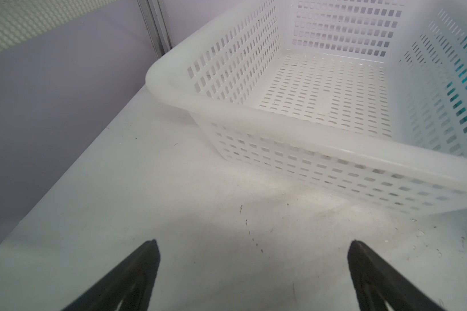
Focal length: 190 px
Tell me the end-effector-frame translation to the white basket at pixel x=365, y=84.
Right by 0.175 m; up by 0.031 m; forward by 0.242 m
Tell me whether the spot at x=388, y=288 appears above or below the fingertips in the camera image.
Below
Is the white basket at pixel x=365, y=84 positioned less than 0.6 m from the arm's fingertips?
Yes
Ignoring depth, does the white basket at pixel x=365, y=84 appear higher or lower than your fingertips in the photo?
Higher
